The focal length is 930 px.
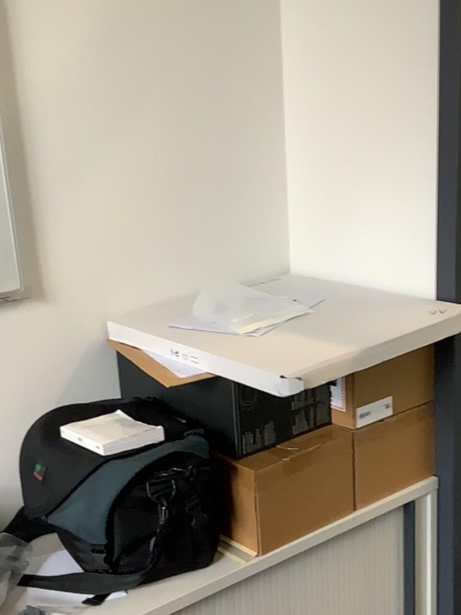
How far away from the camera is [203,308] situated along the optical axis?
73.7 inches

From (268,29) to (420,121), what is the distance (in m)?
0.45

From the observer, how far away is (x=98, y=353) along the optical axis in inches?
74.8

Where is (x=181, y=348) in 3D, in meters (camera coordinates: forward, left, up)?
(1.68, 0.09, -0.07)

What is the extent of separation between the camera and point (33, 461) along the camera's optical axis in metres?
1.60

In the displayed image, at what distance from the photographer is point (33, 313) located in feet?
5.94

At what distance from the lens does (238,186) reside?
2091 mm

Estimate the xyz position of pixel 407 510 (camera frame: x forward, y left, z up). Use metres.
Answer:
(1.95, -0.38, -0.43)

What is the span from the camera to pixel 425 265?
1.88 m

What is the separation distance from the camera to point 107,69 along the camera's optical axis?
6.01 feet

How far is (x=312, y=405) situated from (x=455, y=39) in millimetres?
728

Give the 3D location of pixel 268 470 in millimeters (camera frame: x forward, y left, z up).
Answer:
(1681, -70, -298)

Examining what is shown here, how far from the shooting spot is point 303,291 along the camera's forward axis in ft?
6.43

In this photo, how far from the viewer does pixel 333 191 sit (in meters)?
2.06

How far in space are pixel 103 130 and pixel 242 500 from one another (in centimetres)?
77
